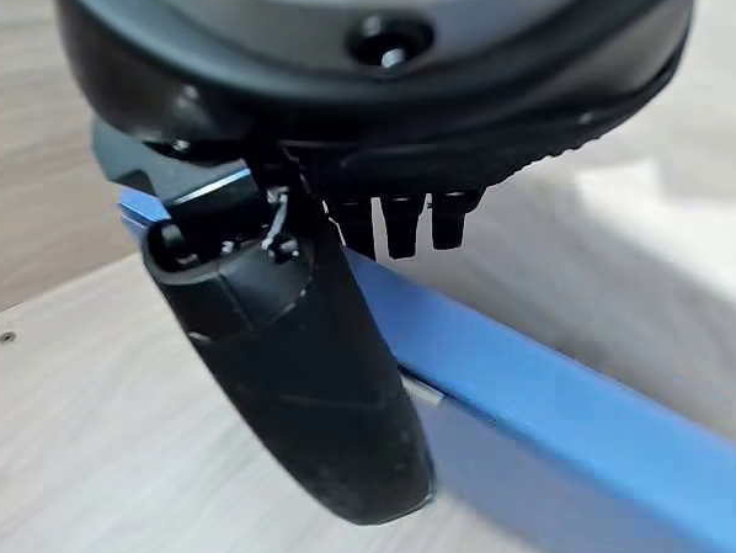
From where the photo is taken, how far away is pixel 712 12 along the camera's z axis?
0.392 ft

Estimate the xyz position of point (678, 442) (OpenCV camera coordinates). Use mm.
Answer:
(80, 43, 95)

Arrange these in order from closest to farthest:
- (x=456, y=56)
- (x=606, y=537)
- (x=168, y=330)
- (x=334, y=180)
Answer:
(x=456, y=56) < (x=334, y=180) < (x=606, y=537) < (x=168, y=330)

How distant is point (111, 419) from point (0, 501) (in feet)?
0.271

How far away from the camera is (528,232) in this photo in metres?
0.187

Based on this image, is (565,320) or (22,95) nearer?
(565,320)

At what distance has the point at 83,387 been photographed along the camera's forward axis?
30.9cm

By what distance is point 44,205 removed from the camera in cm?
32.7

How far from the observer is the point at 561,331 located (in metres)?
0.202

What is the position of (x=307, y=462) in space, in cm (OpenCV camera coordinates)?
(-1.3, 3.9, 7.6)

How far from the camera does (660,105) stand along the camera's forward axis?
0.137 metres

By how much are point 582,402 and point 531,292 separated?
0.350ft

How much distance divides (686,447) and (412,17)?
0.117 metres

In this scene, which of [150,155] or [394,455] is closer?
[150,155]

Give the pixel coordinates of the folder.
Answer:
(555,407)

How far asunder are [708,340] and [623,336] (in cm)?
3.1

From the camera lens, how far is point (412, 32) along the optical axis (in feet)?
0.153

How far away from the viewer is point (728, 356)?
0.158 m
